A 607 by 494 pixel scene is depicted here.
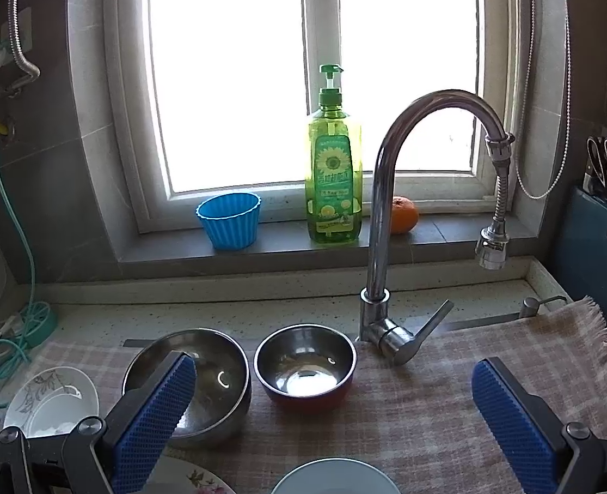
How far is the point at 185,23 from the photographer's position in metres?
0.486

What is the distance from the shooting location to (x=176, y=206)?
63.8 centimetres

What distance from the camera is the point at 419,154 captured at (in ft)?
2.160

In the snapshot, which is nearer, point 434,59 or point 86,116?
point 86,116

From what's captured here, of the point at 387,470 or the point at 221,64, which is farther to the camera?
the point at 221,64

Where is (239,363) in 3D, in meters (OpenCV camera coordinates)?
(-0.069, 0.122, 0.338)

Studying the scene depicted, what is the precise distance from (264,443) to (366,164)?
1.694ft

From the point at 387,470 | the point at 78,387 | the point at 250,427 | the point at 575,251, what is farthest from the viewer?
the point at 575,251

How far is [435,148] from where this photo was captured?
0.649m

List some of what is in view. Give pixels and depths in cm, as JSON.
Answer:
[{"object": "faucet", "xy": [382, 222], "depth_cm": 34.9}]

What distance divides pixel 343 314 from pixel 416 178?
32.2 cm

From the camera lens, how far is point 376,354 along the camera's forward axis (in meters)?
0.414

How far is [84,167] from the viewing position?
0.467 meters

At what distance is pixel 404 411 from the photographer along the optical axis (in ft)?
1.096

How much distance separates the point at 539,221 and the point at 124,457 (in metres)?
0.677

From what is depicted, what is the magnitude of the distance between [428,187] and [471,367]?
15.75 inches

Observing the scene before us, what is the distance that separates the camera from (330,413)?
1.124 feet

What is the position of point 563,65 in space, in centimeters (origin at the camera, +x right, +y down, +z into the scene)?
(42.1, -31.1, 36.8)
